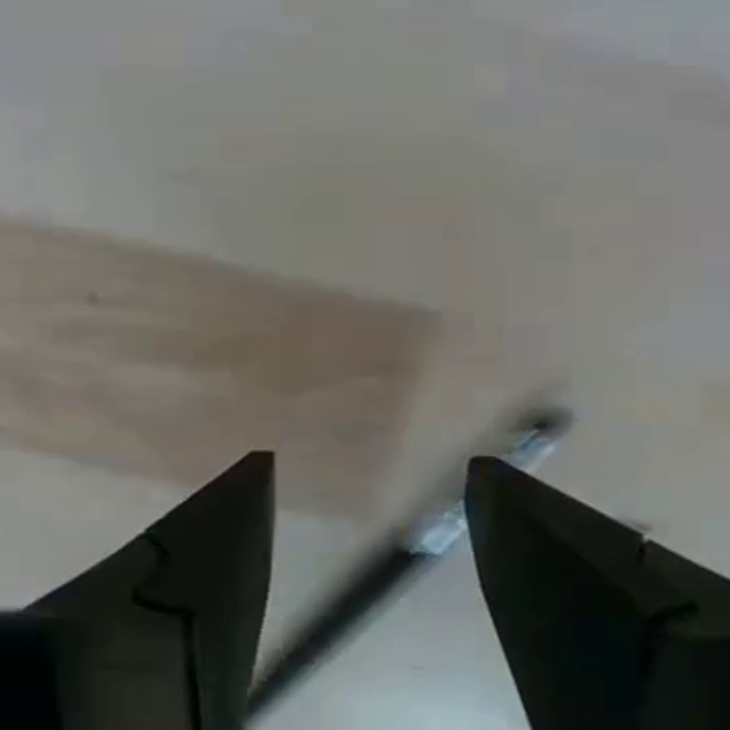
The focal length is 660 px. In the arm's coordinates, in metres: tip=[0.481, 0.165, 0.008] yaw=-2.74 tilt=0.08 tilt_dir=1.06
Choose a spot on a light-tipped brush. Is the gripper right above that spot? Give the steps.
Light-tipped brush: at (445, 530)
Where the gripper would land: (372, 433)
Error right in the image ≈ 0.016 m
Error up in the image ≈ -0.022 m
Image right, in the arm's axes = (cos(yaw), sin(yaw)) = (cos(-2.74), sin(-2.74)) = (-0.920, -0.391)
Image up, in the arm's axes = (-sin(yaw), cos(yaw)) = (0.391, -0.920)
Move = error right * image right + error up * image up = 0.016 * (-0.920, -0.391) + (-0.022) * (0.391, -0.920) = (-0.023, 0.014) m
Target = tip + move = (0.481, 0.165) + (-0.023, 0.014) = (0.458, 0.179) m
Distance to move = sqrt((-0.023)^2 + 0.014^2) = 0.027 m
Lined up (within 0.02 m)? 0.027 >= 0.02, so no
